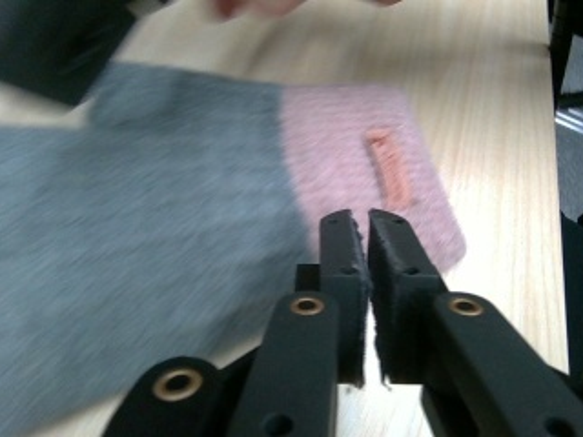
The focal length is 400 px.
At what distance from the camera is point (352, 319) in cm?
7.6

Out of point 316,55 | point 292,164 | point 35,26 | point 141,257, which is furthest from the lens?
point 316,55

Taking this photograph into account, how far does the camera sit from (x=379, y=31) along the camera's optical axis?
0.199m

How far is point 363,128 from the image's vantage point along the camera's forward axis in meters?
0.166

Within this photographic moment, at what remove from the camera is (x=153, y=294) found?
0.365 ft

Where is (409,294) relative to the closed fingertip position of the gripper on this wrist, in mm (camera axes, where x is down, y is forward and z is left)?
(8, -38, -2)

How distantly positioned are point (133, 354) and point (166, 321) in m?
0.011

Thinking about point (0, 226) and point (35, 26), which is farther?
point (0, 226)

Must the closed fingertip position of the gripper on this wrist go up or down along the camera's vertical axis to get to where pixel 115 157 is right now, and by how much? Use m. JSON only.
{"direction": "up", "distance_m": 0.026}

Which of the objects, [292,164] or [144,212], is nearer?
[144,212]

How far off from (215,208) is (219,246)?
0.043 feet

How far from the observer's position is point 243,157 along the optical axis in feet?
0.455

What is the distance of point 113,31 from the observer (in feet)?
0.332

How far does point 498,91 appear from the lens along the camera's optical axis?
0.634 feet

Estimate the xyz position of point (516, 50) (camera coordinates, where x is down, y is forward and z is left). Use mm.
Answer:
(-96, 212, -128)

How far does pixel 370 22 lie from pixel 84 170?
0.155 meters

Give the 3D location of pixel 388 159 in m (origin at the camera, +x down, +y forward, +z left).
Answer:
(-0.024, 0.160, -0.040)

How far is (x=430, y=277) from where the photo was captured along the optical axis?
0.073m

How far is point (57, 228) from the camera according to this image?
0.117m

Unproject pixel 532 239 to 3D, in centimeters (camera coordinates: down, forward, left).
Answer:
(0.9, 15.5, -10.0)

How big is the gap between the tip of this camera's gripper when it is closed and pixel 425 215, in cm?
5.0

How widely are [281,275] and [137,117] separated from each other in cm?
7.8

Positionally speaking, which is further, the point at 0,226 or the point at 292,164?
the point at 292,164

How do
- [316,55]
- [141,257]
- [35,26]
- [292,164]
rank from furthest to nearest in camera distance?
[316,55] → [292,164] → [141,257] → [35,26]

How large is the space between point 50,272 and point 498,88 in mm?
208

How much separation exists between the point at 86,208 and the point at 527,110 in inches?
7.89

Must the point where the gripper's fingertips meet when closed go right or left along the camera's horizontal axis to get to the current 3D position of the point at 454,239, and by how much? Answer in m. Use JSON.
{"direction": "right", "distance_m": 0.043}
